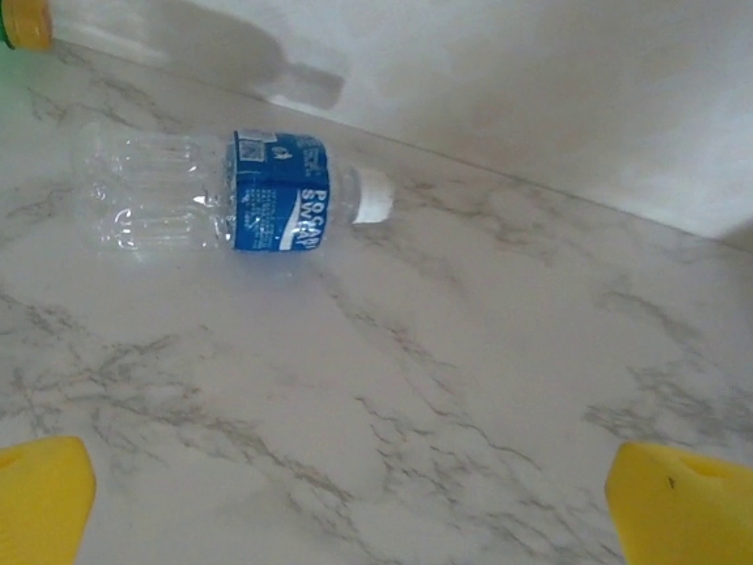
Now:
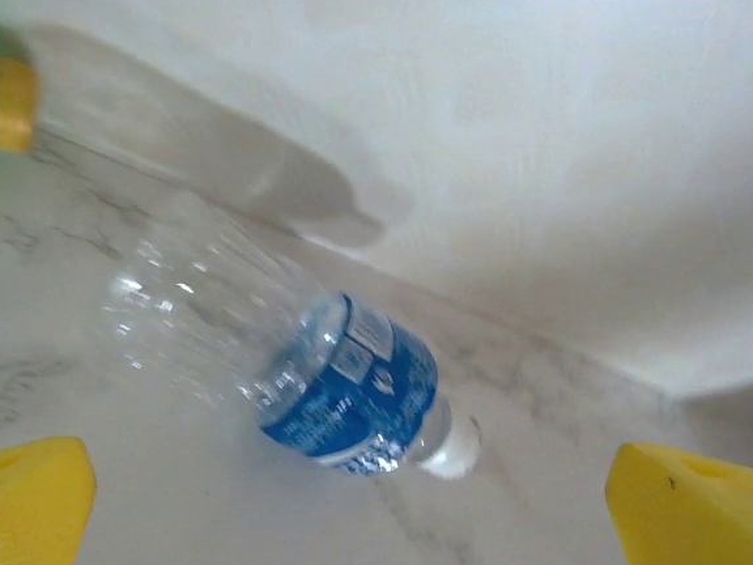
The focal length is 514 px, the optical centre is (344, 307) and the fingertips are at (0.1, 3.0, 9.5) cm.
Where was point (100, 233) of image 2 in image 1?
[107, 105]
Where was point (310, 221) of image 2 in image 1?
[265, 83]
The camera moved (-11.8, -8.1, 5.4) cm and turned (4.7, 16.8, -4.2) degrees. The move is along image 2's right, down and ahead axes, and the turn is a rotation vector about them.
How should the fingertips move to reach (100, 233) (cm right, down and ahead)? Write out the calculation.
Match in image 1: (107, 105)
Lens distortion: small
With the camera's turn undone = (107, 105) rotated by (-4.7, -16.8, 4.2) degrees = (-80, 92)
Shift in x = -80 - 100 = -180 px
Pixels from centre = -80 - 344 = -424 px
Depth = (focal length × move right - pixels from centre × move ahead) / shift = (514 × (-11.8) - (-424) × 5.4) / (-180) = (-6065.2 - (-2289.6)) / (-180) = -3775.6 / (-180) = 21.0 cm
Right of the camera ≈ -10.1 cm
Down from the camera ≈ -3.1 cm
From the fingertips = (right, down, depth) - fingertips = (-10.1, -3.1, 21.0) - (0.1, 3.0, 9.5) = (-10.2, -6.1, 11.5) cm
Between the fingers? no
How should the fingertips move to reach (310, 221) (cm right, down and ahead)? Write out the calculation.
Match in image 1: (265, 83)
Lens distortion: small
With the camera's turn undone = (265, 83) rotated by (-4.7, -16.8, 4.2) degrees = (121, 104)
Shift in x = 121 - 310 = -189 px
Pixels from centre = 121 - 344 = -223 px
Depth = (focal length × move right - pixels from centre × move ahead) / shift = (514 × (-11.8) - (-223) × 5.4) / (-189) = (-6065.2 - (-1204.2)) / (-189) = -4861 / (-189) = 25.7 cm
Right of the camera = (x - centre x) × depth / focal length = (310 - 344) × 25.7 / 514 = -1.7 cm
Down from the camera = (y - centre y) × depth / focal length = (221 - 307) × 25.7 / 514 = -4.3 cm
From the fingertips = (right, down, depth) - fingertips = (-1.7, -4.3, 25.7) - (0.1, 3.0, 9.5) = (-1.8, -7.3, 16.2) cm
Between the fingers? no
